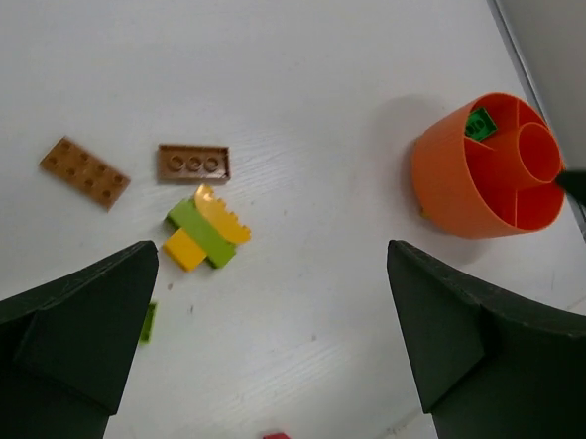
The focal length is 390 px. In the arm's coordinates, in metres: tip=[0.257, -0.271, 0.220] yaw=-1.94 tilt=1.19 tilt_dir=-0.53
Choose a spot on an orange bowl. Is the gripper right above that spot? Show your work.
Orange bowl: at (440, 187)
Where the gripper would land: (187, 284)
Error right in the picture ≈ 0.238 m
Error up in the picture ≈ 0.097 m
Picture right, in the arm's axes = (cos(yaw), sin(yaw)) = (cos(-1.94), sin(-1.94)) = (-0.361, -0.933)
Picture up, in the arm's axes = (-sin(yaw), cos(yaw)) = (0.933, -0.361)
Move = error right × picture right + error up × picture up = 0.238 × (-0.361, -0.933) + 0.097 × (0.933, -0.361) = (0.005, -0.257) m
New position = tip + move = (0.257, -0.271) + (0.005, -0.257) = (0.262, -0.528) m
Distance to move = √(0.005² + (-0.257)²) = 0.257 m
Lined up (within 0.02 m)? 0.257 ≥ 0.02, so no
